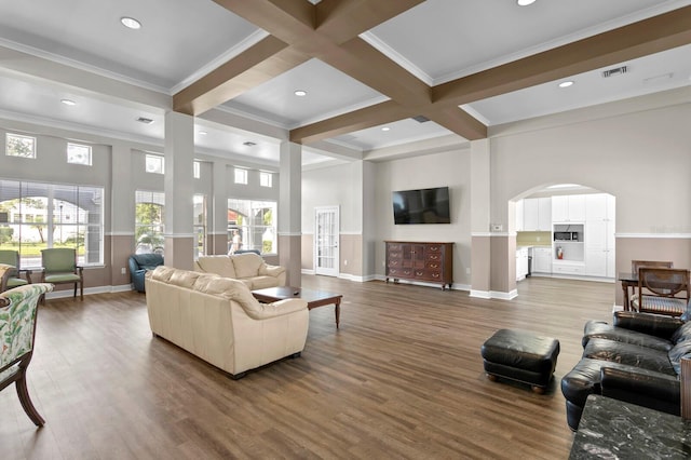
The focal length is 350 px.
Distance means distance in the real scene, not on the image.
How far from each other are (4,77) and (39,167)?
2790mm

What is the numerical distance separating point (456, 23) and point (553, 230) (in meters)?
8.04

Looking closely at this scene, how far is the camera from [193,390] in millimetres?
2906

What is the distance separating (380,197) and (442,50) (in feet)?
17.7

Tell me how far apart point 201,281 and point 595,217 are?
9664mm

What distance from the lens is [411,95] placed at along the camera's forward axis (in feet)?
14.8

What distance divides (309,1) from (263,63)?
908 millimetres

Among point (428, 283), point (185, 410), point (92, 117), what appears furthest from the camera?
point (428, 283)

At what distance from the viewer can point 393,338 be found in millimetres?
4270

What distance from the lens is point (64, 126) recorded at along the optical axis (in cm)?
653

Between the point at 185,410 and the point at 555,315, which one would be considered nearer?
the point at 185,410

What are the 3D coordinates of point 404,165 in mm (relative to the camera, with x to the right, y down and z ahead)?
(1482, -1618, 8703)

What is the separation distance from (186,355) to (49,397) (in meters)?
1.14

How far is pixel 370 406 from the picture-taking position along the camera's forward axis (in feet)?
8.71

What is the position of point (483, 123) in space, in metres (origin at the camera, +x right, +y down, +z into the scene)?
(2.59, -2.00, 6.49)

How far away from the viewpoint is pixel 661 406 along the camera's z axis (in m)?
1.82

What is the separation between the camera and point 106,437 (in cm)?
225

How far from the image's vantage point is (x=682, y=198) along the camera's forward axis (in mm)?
4922

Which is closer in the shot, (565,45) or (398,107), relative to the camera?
(565,45)

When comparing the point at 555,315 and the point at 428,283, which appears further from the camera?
the point at 428,283

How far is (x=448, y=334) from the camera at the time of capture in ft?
14.6

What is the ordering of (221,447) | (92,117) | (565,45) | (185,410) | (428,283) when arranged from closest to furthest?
(221,447)
(185,410)
(565,45)
(92,117)
(428,283)

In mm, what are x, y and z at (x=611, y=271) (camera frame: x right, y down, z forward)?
(6713, 1048, 8719)
